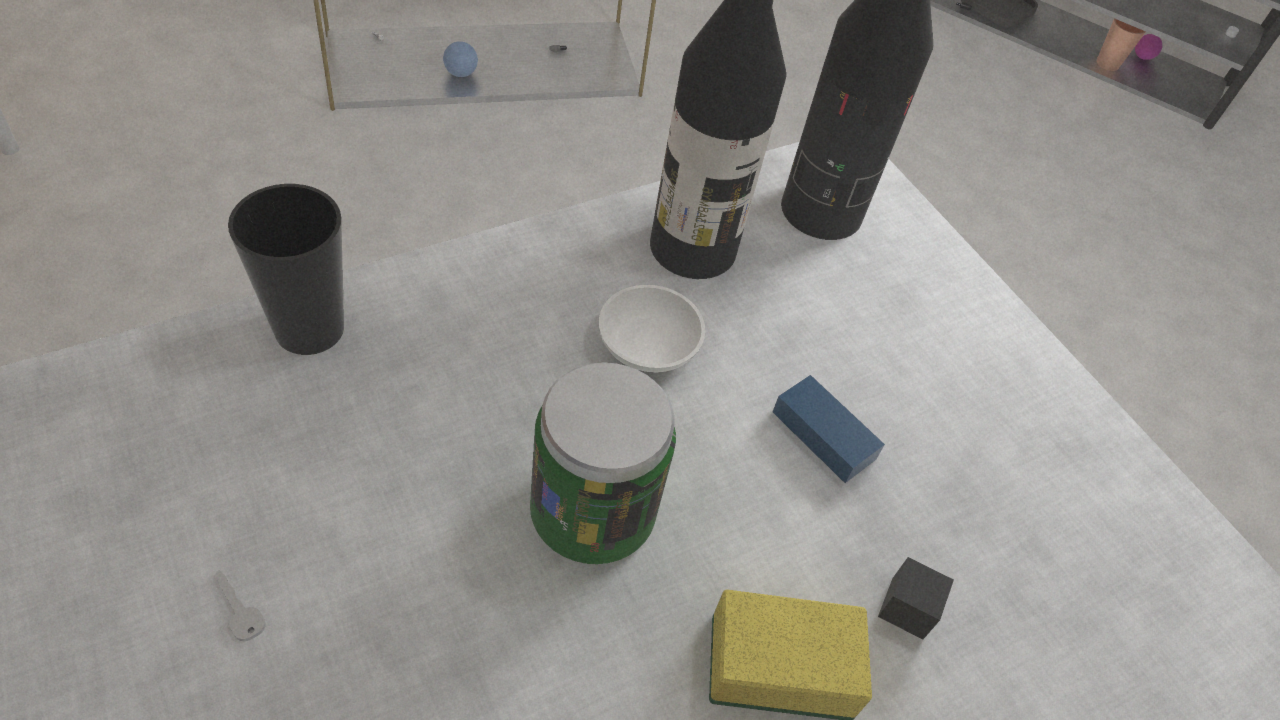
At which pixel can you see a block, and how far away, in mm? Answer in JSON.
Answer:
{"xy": [828, 428], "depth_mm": 738}

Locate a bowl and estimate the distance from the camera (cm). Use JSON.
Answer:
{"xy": [651, 328], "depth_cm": 79.9}

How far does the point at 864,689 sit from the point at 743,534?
0.459 ft

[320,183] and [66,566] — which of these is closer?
[66,566]

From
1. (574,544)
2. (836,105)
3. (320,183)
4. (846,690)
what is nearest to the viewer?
(846,690)

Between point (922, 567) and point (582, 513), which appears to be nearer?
point (582, 513)

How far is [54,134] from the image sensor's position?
1767 millimetres

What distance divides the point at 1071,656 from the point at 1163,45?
2168 millimetres

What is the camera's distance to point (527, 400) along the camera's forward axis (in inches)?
29.43

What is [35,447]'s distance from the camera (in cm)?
67.7

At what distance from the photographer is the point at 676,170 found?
2.520 feet

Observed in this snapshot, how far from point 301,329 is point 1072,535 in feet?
1.901

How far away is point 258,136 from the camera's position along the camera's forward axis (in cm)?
182.5

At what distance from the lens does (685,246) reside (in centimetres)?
81.5

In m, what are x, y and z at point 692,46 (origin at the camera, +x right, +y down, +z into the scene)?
(0.037, -0.222, 0.708)

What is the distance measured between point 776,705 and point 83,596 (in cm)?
43.3

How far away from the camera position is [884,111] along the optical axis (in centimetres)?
78.0

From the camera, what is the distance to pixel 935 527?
72.2 cm

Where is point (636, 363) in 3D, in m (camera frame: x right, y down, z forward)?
(-0.003, 0.003, 0.750)
